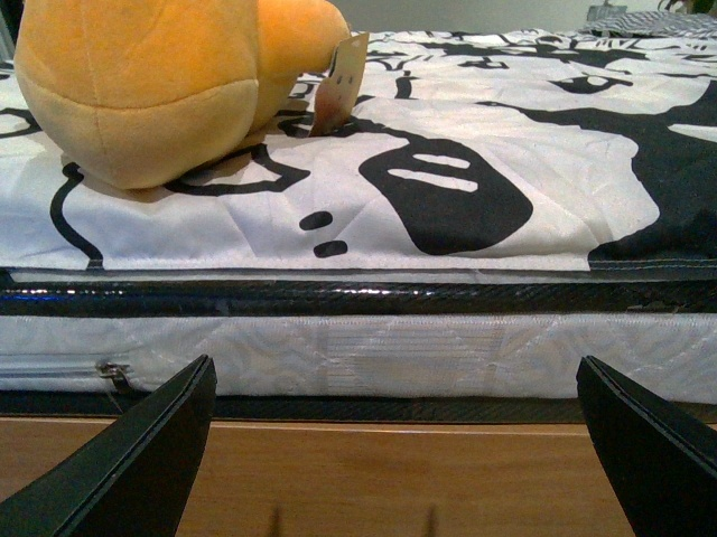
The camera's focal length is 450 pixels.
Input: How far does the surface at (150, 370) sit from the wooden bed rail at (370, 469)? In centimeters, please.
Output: 12.4 cm.
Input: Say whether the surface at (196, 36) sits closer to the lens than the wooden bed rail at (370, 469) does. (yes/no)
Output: Yes.
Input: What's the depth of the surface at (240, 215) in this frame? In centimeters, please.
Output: 21.1 cm.
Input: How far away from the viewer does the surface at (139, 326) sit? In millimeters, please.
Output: 217 mm.
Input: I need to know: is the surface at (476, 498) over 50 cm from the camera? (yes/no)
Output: No.
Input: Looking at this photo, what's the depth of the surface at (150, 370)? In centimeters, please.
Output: 22.7 cm.
